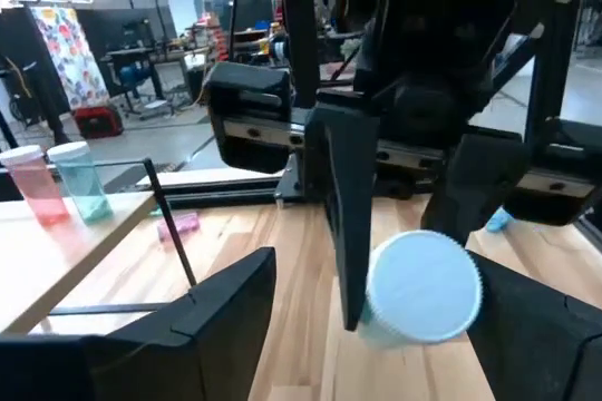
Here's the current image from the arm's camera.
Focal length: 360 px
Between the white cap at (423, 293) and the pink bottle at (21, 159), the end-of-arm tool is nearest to the white cap.
